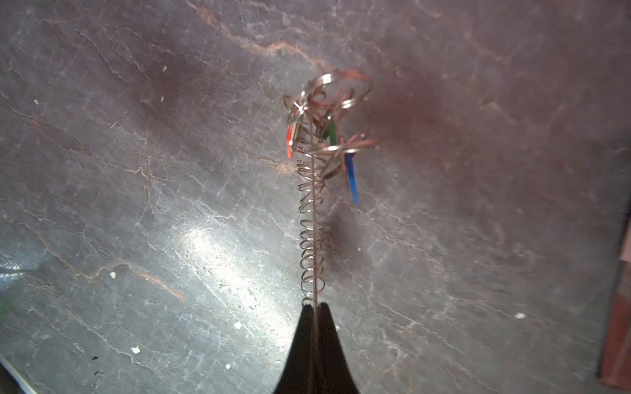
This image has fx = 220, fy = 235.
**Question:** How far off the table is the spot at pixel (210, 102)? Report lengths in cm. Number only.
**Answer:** 0.0

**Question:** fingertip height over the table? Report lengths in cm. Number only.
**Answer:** 12.4

